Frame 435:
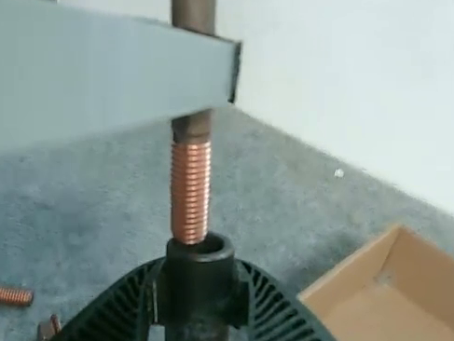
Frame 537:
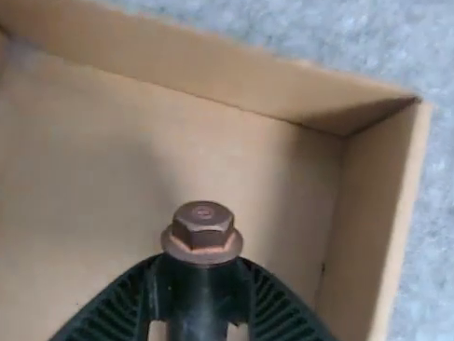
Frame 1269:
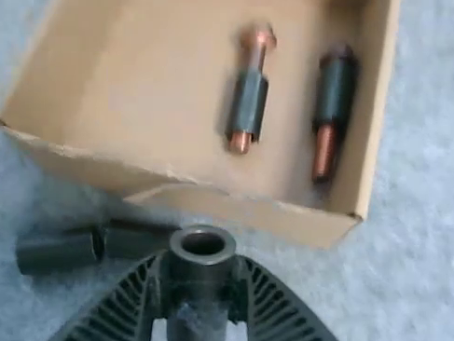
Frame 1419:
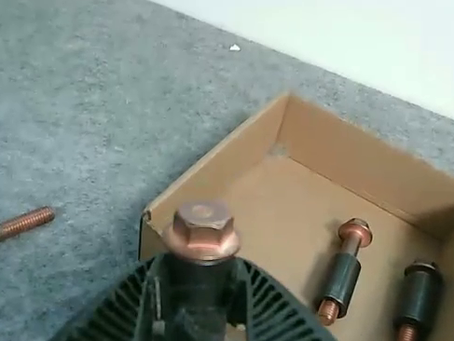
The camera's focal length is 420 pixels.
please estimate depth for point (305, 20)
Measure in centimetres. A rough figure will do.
In camera coordinates, point (305, 20) has a depth of 45 centimetres.

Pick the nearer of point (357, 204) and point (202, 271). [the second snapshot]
Out of point (357, 204) and point (202, 271), closest to the camera is point (202, 271).

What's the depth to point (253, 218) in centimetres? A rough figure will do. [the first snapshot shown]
Point (253, 218) is at a depth of 37 centimetres.

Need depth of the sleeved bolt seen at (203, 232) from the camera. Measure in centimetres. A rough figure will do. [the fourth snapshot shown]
Seen from the camera, the sleeved bolt seen at (203, 232) lies at a depth of 11 centimetres.

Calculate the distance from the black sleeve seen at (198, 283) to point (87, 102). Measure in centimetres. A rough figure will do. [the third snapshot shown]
The distance of the black sleeve seen at (198, 283) from point (87, 102) is about 16 centimetres.

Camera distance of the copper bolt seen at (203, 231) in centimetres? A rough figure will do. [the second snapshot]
From where the picture was taken, the copper bolt seen at (203, 231) is about 10 centimetres away.

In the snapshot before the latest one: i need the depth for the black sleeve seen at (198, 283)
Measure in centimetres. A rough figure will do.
The depth at the black sleeve seen at (198, 283) is 11 centimetres.

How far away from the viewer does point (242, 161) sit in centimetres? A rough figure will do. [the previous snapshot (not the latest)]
The camera is separated from point (242, 161) by 22 centimetres.

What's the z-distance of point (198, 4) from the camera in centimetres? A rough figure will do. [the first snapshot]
Point (198, 4) lies at roughly 9 centimetres from the camera.

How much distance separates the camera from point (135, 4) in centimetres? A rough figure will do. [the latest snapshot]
Point (135, 4) sits 49 centimetres from the camera.

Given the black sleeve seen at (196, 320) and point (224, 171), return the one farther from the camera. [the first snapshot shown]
In terms of distance to the camera, between the black sleeve seen at (196, 320) and point (224, 171) the larger belongs to point (224, 171).

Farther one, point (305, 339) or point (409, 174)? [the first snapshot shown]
Given point (305, 339) and point (409, 174), the farther one from the lens is point (409, 174).

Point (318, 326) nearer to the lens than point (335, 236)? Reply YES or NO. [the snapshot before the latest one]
YES.

